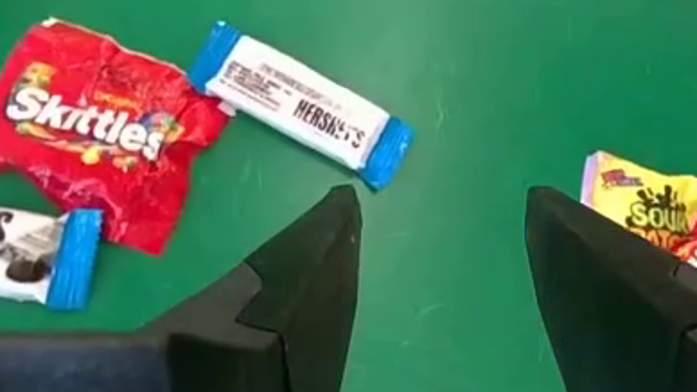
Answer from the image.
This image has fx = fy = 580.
Q1. Gripper aimed at the white-and-blue bar, within 4 cm?
A1. no

Q2. I need the approach-axis distance from the fingertips to the red packet. Answer in centimeters. Round it. Reply in plain English.
A2. Roughly 10 cm ahead of the tips.

Q3. Do you need to move left to be aligned with the red packet?
A3. yes

Q4. From where this photo was taken, how far away is the white-and-blue bar? Answer in centimeters. Round it. Reply in plain English.
A4. About 24 cm.

